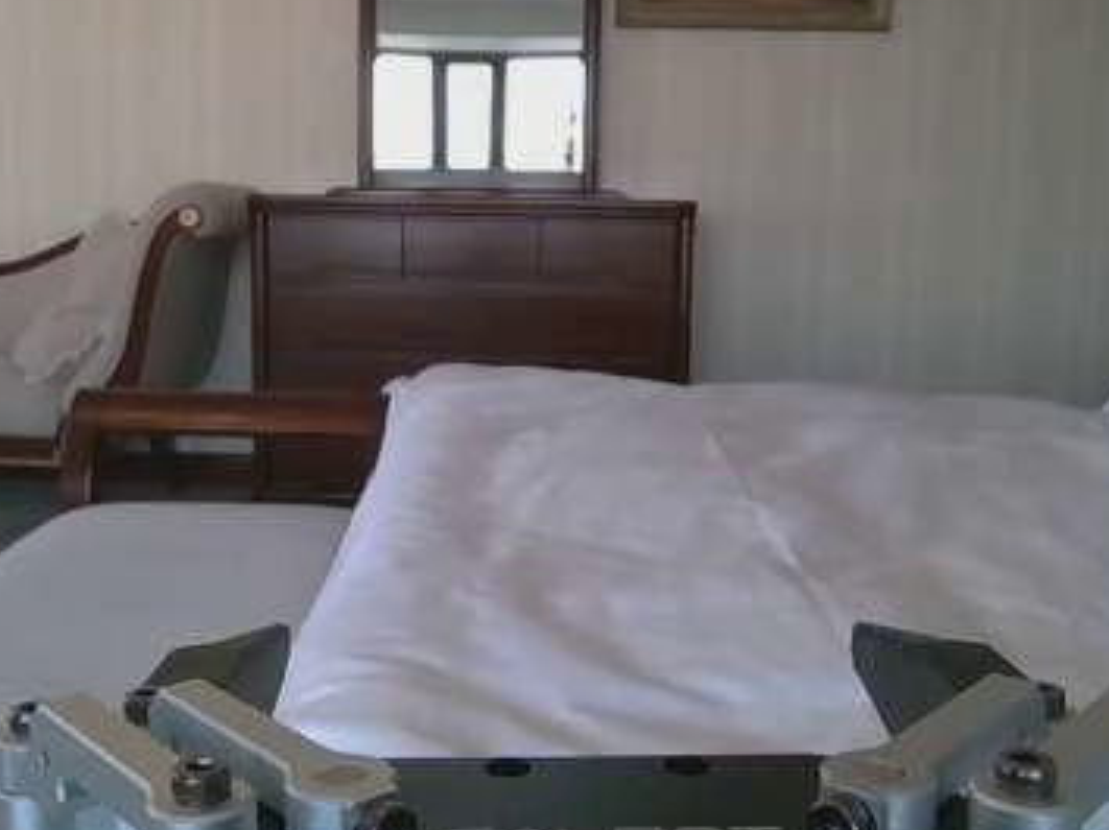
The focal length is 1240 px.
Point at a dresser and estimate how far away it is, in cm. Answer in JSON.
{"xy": [371, 286], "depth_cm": 323.4}
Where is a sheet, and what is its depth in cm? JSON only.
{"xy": [587, 562], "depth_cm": 85.0}
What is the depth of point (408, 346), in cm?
325.3
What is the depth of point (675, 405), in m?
1.41
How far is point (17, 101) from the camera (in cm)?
365.8
